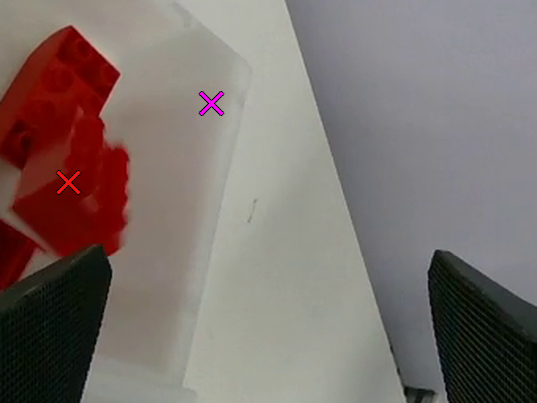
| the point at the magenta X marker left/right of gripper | left |
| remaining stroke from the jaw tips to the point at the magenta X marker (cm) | 11.2 |
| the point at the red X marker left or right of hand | left |
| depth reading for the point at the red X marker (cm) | 21.7 |
